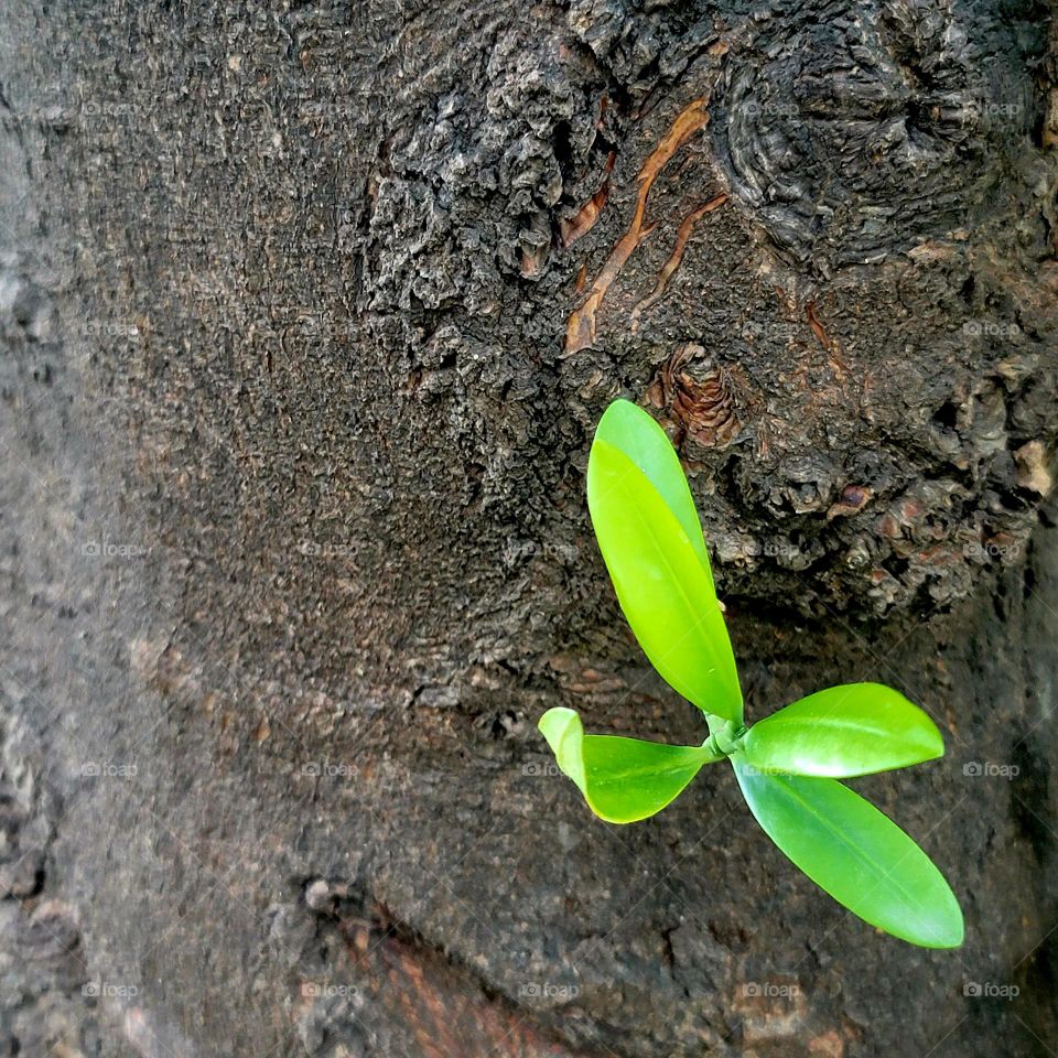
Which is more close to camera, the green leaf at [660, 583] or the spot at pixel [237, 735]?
the green leaf at [660, 583]

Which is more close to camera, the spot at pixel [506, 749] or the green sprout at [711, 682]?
the green sprout at [711, 682]

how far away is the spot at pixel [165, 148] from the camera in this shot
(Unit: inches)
11 inches

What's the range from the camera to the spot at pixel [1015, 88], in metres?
0.25 metres

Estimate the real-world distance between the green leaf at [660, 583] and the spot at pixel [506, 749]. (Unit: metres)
0.08 metres

